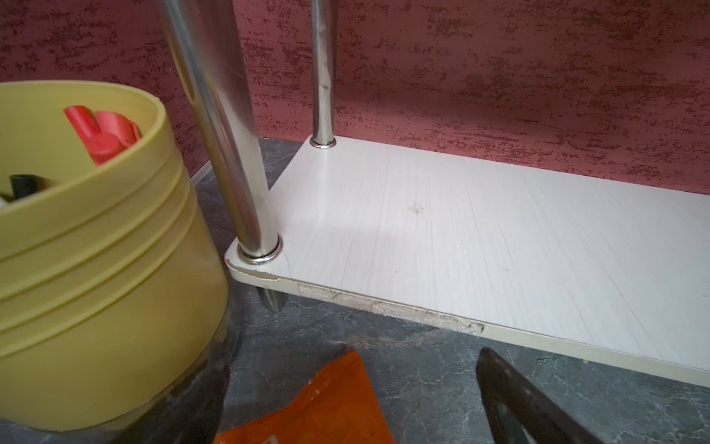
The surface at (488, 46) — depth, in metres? 0.335
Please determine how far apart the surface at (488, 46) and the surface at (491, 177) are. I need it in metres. 0.195
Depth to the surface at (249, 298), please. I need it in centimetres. 21.8
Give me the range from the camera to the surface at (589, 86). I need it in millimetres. 350
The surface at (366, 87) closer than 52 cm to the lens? Yes
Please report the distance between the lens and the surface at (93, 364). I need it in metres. 0.098
